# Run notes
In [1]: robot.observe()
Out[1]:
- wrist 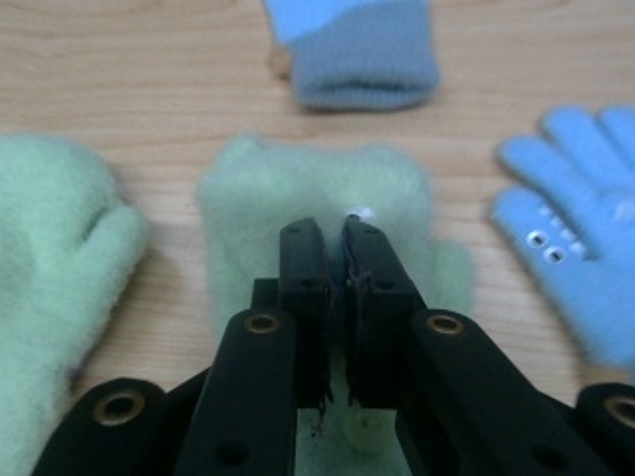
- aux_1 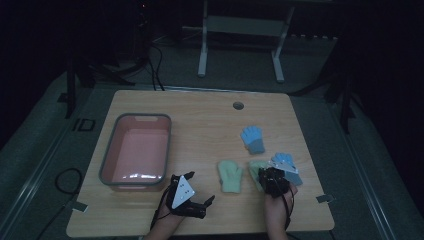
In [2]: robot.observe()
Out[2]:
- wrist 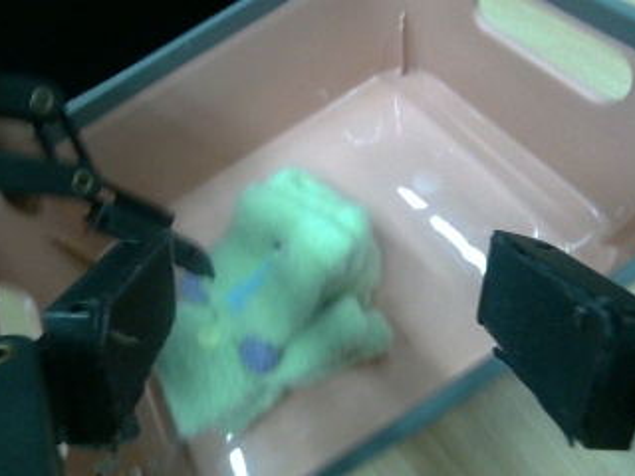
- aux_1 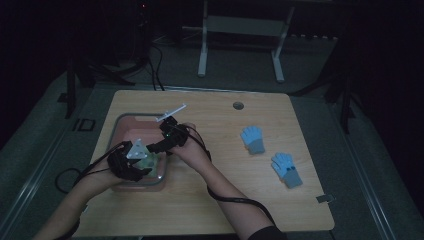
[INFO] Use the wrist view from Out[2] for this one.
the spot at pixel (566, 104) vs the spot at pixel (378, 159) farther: the spot at pixel (378, 159)
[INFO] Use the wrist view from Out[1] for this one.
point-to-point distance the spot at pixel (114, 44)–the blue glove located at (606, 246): 22.7 centimetres
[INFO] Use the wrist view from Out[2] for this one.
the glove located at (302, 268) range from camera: 16.8 centimetres
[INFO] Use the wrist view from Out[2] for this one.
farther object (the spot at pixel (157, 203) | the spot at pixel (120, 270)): the spot at pixel (157, 203)
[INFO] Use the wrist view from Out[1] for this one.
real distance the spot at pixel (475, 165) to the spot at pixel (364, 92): 5.1 centimetres
